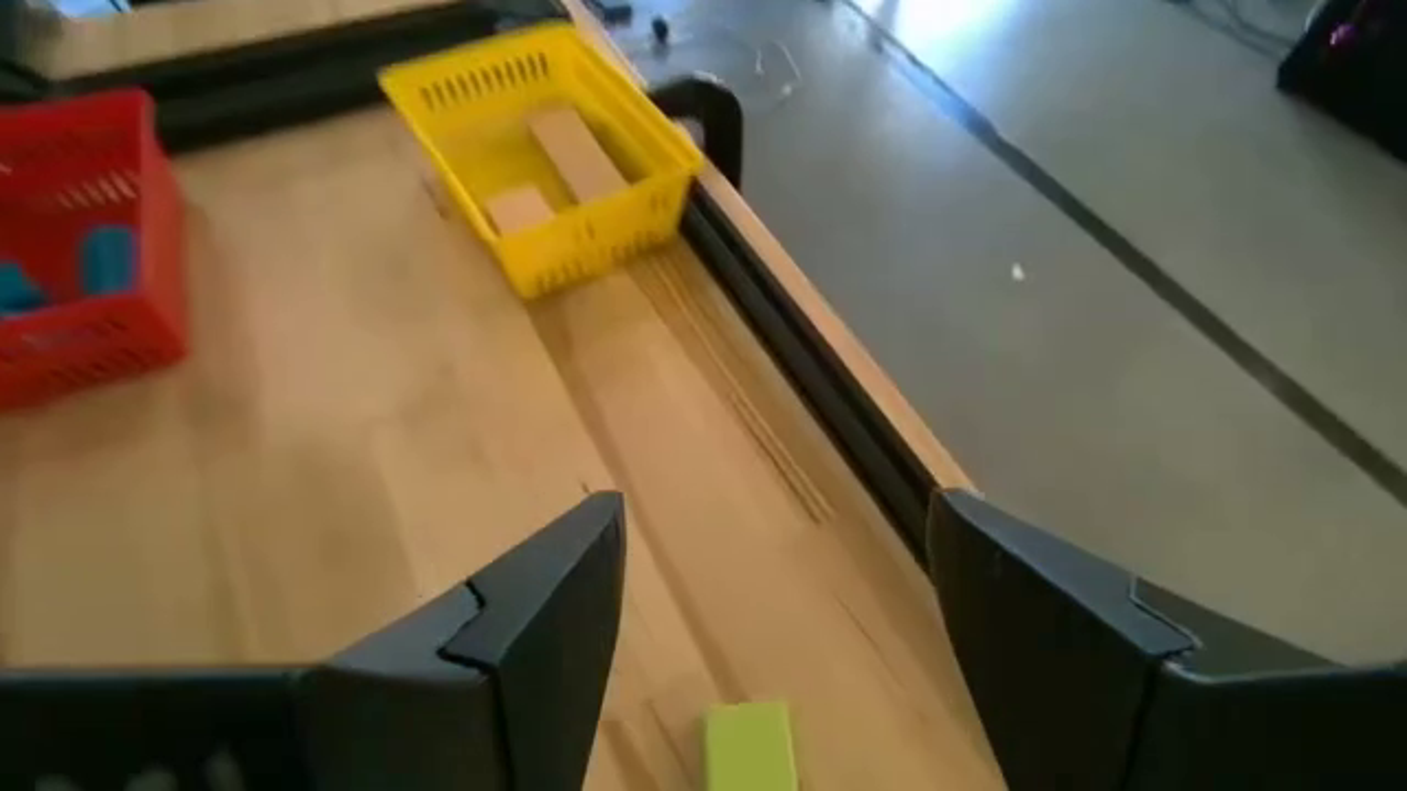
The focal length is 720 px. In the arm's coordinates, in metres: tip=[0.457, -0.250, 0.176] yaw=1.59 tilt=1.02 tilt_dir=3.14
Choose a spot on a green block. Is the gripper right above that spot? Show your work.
Green block: pixel (748, 743)
Where the gripper would land: (728, 752)
Error right in the picture ≈ 0.007 m
Error up in the picture ≈ 0.003 m
Picture right, in the arm's axes = (cos(yaw), sin(yaw)) = (cos(1.59), sin(1.59)) = (-0.019, 1.000)
Picture up, in the arm's axes = (-sin(yaw), cos(yaw)) = (-1.000, -0.019)
Move = error right × picture right + error up × picture up = 0.007 × (-0.019, 1.000) + 0.003 × (-1.000, -0.019) = (-0.003, 0.007) m
Target = tip + move = (0.457, -0.250) + (-0.003, 0.007) = (0.454, -0.243) m
Length of the move = √((-0.003)² + 0.007²) = 0.008 m
Lined up (within 0.02 m)? 0.008 < 0.02, so yes
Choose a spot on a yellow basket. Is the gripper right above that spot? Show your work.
Yellow basket: pixel (552, 154)
Where the gripper would land: (728, 752)
Error right in the picture ≈ -0.099 m
Error up in the picture ≈ 0.305 m
Picture right, in the arm's axes = (cos(yaw), sin(yaw)) = (cos(1.59), sin(1.59)) = (-0.019, 1.000)
Picture up, in the arm's axes = (-sin(yaw), cos(yaw)) = (-1.000, -0.019)
Move = error right × picture right + error up × picture up = -0.099 × (-0.019, 1.000) + 0.305 × (-1.000, -0.019) = (-0.303, -0.105) m
Target = tip + move = (0.457, -0.250) + (-0.303, -0.105) = (0.154, -0.355) m
Length of the move = √((-0.303)² + (-0.105)²) = 0.321 m
Lined up (within 0.02 m)? 0.321 ≥ 0.02, so no
